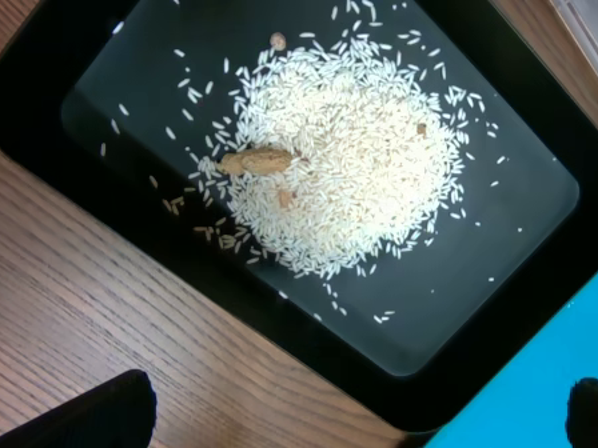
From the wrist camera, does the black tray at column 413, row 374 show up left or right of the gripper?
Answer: right
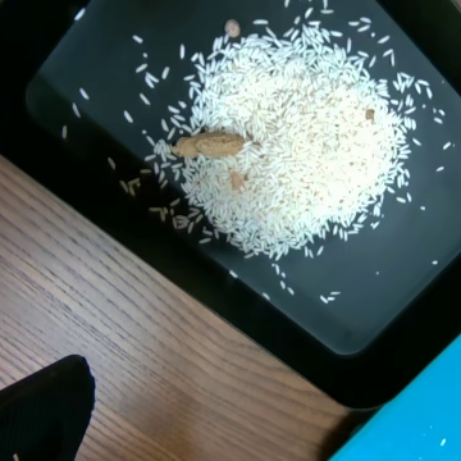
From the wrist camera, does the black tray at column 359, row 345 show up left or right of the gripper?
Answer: right
